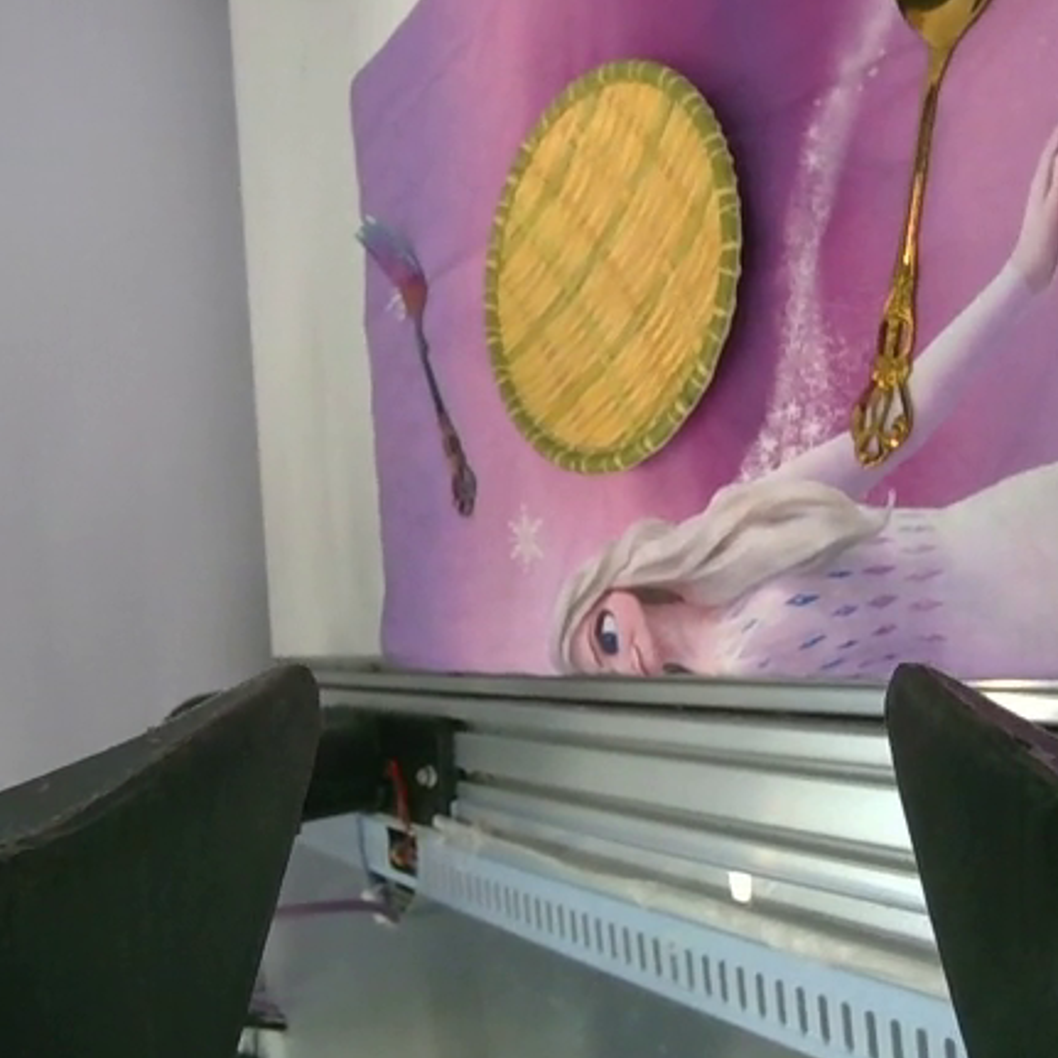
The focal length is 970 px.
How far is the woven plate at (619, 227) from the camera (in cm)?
40.9
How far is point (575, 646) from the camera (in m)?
0.48
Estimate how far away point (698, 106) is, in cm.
37.2
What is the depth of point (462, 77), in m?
0.55
